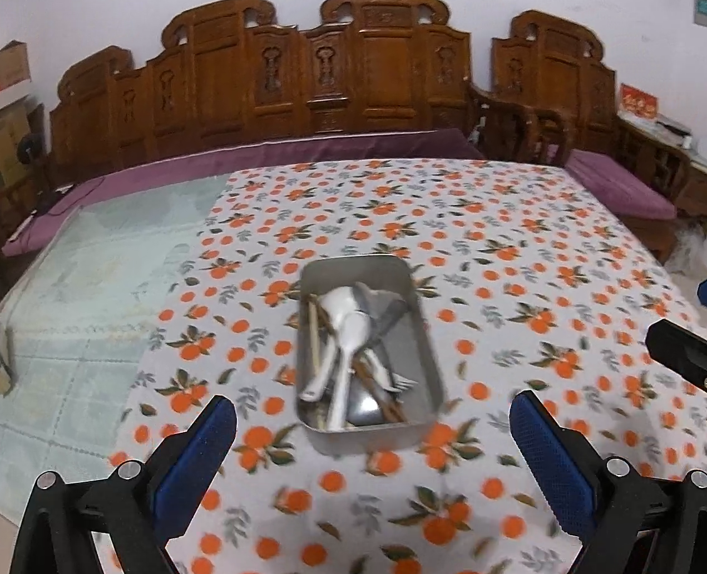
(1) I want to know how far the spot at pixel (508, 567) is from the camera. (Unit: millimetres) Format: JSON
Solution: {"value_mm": 181}
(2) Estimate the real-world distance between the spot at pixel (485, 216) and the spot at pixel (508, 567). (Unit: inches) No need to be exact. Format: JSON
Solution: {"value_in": 21}
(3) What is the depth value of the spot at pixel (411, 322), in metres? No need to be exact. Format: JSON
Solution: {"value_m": 0.38}
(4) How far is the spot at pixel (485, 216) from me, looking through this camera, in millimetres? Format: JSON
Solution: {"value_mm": 561}
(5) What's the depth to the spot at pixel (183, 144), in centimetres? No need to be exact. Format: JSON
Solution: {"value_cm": 128}
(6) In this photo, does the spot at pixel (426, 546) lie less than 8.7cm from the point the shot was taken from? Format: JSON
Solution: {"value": false}
